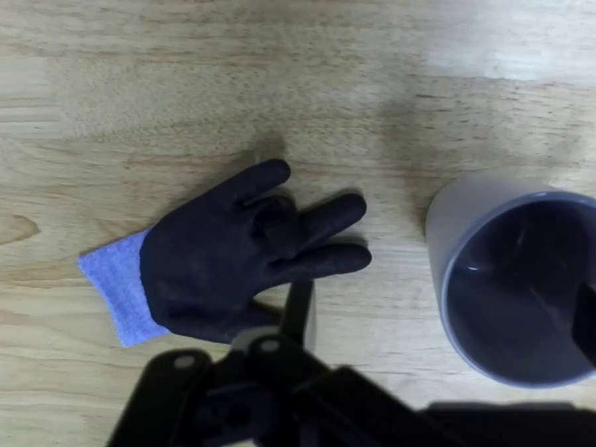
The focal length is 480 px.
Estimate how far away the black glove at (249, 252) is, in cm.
32.1
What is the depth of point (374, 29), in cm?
28.8
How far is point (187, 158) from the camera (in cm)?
31.2
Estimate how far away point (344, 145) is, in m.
0.306
